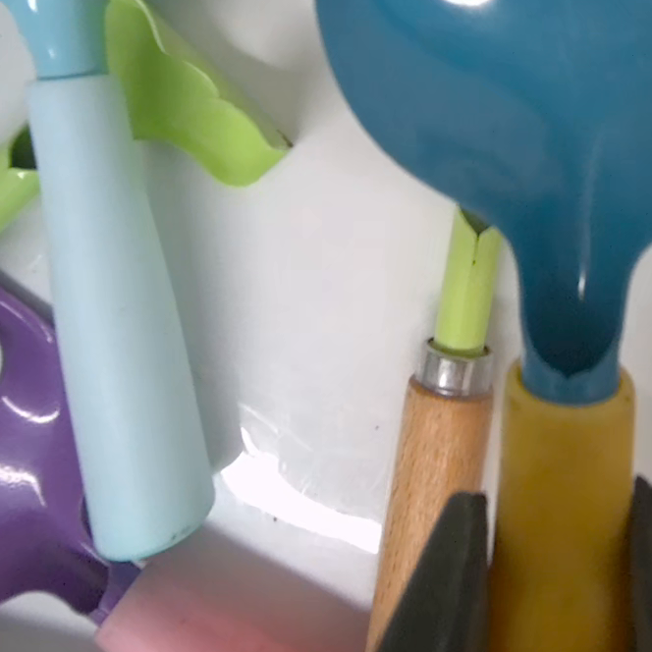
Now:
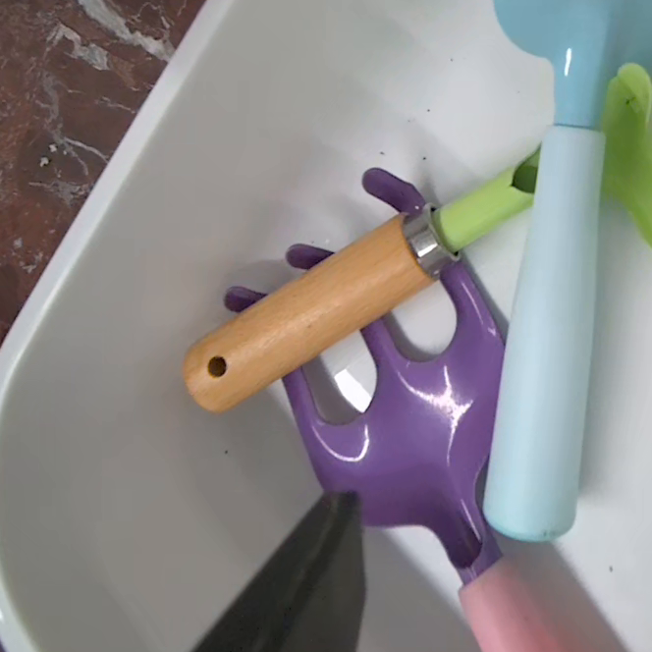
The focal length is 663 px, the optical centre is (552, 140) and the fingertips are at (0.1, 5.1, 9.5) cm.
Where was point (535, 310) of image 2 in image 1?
[84, 310]
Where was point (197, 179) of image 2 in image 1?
out of view
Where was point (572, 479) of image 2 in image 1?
[199, 461]
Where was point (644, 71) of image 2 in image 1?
out of view
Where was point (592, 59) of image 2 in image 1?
out of view
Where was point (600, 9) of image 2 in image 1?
out of view
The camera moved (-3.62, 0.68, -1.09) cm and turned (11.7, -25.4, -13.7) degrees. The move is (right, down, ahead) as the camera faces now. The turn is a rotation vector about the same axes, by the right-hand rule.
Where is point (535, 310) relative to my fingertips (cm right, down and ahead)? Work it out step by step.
Match in image 1: (84, 310)
Lens distortion: small
Without the rotation = (84, 310) rotated by (-11.7, 25.4, 13.7) degrees = (386, 346)
Disparity in x = 386 - 535 = -149 px
Pixels from centre = 386 - 552 = -166 px
Depth = (focal length · move right - pixels from centre · move ahead) / disparity = (663 · (-3.62) - (-166) · (-1.09)) / (-149) = (-2400.06 - 180.94) / (-149) = -2581 / (-149) = 17.3 cm
Right of the camera ≈ -0.4 cm
Down from the camera ≈ 4.1 cm
Offset = (right, down, depth) - fingertips = (-0.4, 4.1, 17.3) - (0.1, 5.1, 9.5) = (-0.5, -1.0, 7.8) cm
Between the fingers? no
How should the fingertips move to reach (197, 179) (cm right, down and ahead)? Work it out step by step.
Match in image 1: out of view, so can't triangulate
Depth ≈ 18.2 cm
Right of the camera = (x - centre x) · depth / focal length = (197 - 552) · 18.2 / 663 = -9.7 cm
Down from the camera = (y - centre y) · depth / focal length = (179 - 140) · 18.2 / 663 = 1.1 cm
Offset = (right, down, depth) - fingertips = (-9.7, 1.1, 18.2) - (0.1, 5.1, 9.5) = (-9.8, -4.0, 8.7) cm
Between the fingers? no
